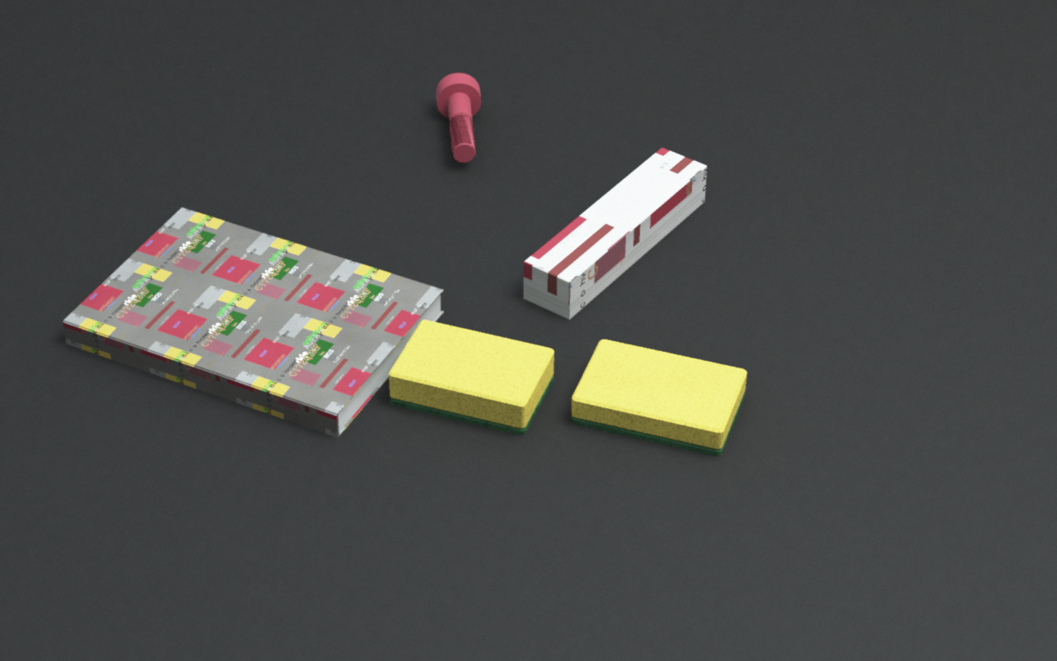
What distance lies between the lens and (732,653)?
1477 mm

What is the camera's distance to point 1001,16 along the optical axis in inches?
82.52

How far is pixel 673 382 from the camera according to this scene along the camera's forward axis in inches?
64.88

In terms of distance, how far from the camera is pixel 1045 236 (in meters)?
1.831

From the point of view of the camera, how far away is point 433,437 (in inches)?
64.52

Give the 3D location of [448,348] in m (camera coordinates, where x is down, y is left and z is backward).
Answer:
(0.013, 0.059, -1.669)

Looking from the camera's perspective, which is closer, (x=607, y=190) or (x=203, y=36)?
(x=607, y=190)

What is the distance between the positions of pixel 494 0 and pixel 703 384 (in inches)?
23.72

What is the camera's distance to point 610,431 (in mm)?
1642

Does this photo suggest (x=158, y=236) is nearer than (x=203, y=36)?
Yes

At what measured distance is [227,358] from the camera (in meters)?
1.672

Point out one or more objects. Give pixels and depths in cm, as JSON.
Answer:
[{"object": "box", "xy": [613, 233], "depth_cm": 176.9}, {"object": "sponge", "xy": [659, 397], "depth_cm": 163.5}]

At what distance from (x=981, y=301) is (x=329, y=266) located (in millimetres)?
508

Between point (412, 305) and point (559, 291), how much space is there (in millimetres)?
113

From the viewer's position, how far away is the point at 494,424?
1.642 metres

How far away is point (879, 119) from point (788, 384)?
371mm

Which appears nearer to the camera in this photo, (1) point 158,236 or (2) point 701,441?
(2) point 701,441

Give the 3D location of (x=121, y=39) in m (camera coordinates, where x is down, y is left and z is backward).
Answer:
(-0.264, 0.369, -2.057)
